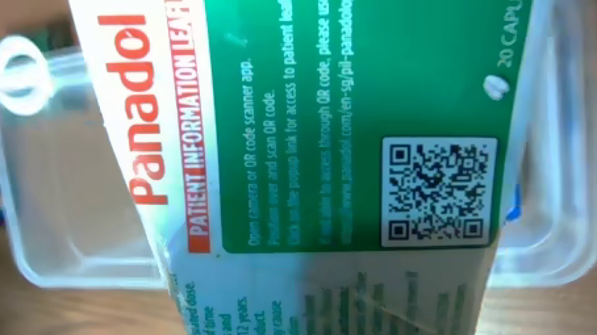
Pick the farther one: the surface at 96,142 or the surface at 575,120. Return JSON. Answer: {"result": "surface at 96,142"}
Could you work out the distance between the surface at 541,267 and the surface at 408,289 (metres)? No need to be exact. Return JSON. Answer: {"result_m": 0.25}
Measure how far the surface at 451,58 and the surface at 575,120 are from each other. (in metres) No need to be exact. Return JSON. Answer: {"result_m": 0.24}
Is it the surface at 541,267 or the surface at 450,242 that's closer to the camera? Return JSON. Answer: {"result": "surface at 450,242"}
